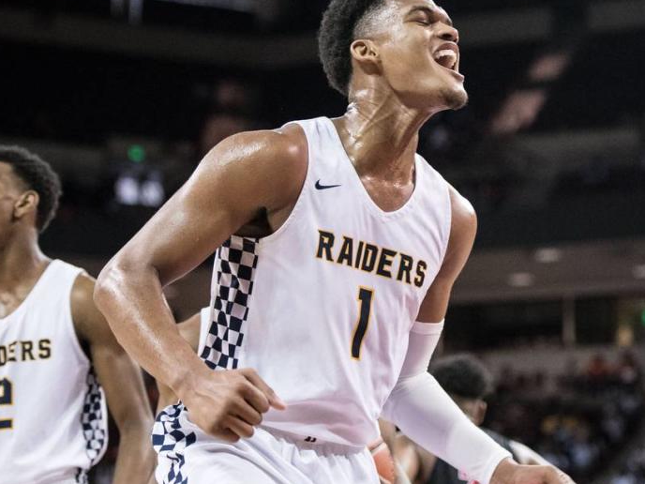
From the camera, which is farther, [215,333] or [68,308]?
[68,308]

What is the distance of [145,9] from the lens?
2817 centimetres

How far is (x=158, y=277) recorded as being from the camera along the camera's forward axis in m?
2.60

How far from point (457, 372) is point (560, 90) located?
21336mm

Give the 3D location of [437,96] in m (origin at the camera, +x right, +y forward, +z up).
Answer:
(0.29, 2.99, 0.37)

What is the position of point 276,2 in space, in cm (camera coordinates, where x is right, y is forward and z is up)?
(-114, 2905, 589)

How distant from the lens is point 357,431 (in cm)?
288

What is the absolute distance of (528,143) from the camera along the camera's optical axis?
2540cm

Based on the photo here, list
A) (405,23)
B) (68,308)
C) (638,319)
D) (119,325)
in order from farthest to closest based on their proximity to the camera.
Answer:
(638,319) → (68,308) → (405,23) → (119,325)

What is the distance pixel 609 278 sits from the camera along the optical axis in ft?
82.4

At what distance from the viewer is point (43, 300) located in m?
4.31

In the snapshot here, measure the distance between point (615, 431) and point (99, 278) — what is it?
18.7 meters

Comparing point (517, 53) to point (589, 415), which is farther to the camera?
point (517, 53)

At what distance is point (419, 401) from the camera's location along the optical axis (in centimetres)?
331

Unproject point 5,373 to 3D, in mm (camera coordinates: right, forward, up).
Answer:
(-1118, 4203, -464)

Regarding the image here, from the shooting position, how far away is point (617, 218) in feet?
68.9

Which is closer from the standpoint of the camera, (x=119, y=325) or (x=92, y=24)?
(x=119, y=325)

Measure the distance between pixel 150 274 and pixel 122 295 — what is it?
3.2 inches

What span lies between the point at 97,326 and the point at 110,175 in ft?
68.7

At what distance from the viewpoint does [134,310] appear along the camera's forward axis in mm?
2504

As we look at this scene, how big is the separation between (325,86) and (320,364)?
25.0m

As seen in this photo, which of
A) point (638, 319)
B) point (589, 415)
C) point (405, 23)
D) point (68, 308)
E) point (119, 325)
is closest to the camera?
point (119, 325)

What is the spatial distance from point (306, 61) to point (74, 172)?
20.5ft
